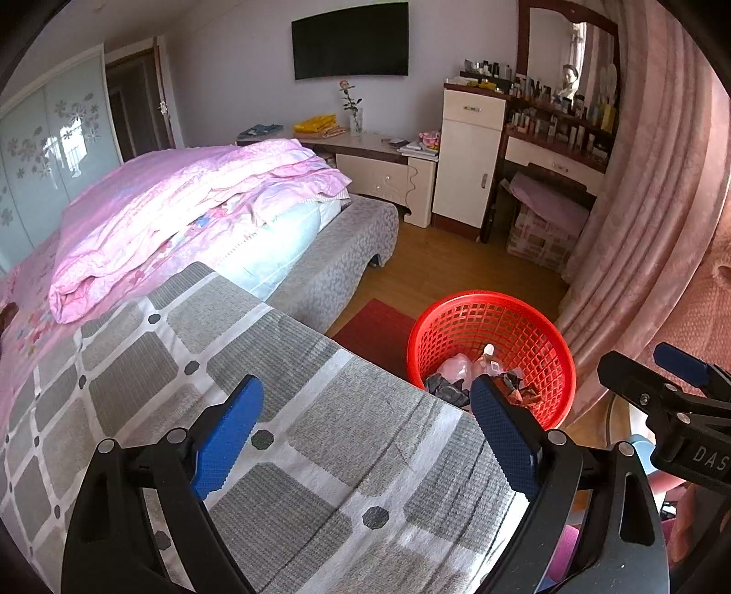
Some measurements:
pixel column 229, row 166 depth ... 0.72 m
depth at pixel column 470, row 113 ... 0.96 m
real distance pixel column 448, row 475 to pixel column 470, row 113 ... 1.30 m
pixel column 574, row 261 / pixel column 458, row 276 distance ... 0.58 m
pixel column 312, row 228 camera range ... 0.84 m
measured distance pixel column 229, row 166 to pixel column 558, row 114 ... 1.49 m
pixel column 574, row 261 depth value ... 1.02 m
